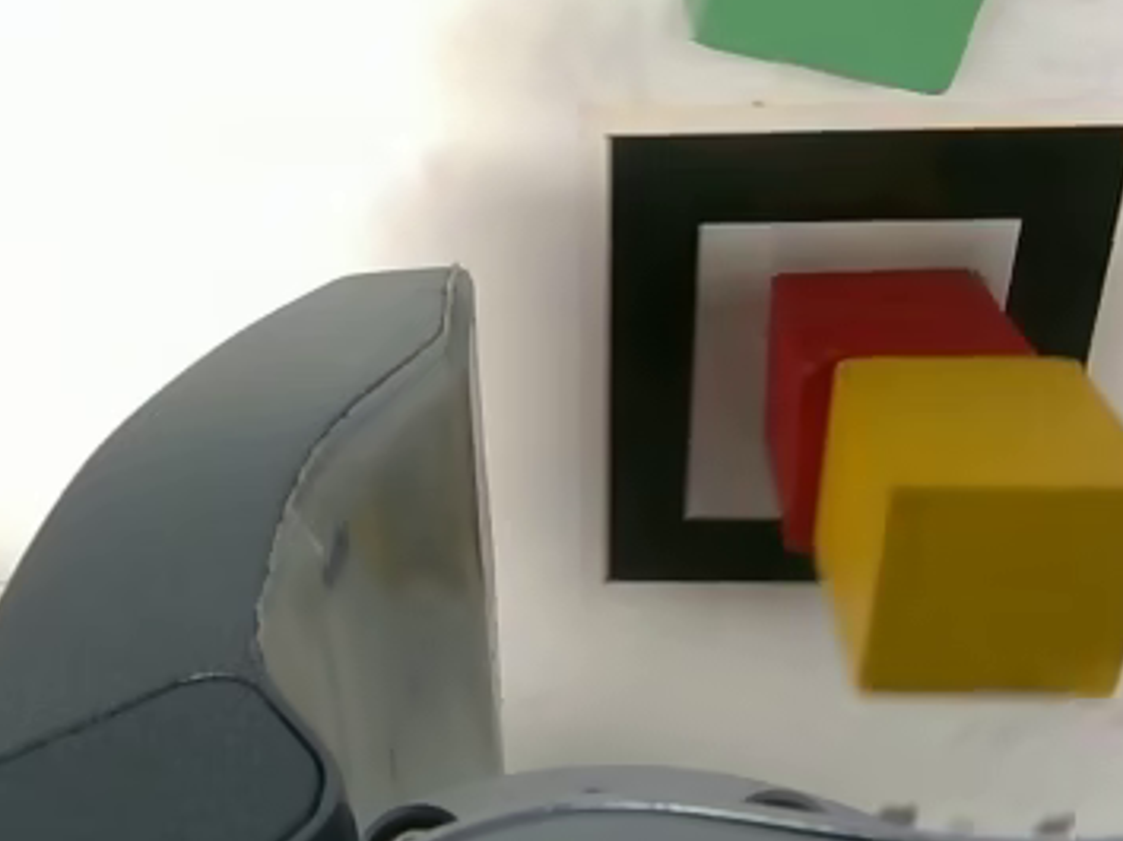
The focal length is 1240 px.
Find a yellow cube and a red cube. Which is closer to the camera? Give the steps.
Yellow cube: at (991, 503), depth ≈ 17.7 cm
Red cube: at (829, 315), depth ≈ 22.9 cm
Compare the depths: 17.7 < 22.9
Closer to the camera: yellow cube
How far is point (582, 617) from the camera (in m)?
0.29
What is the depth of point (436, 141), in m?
0.24
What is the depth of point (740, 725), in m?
0.31
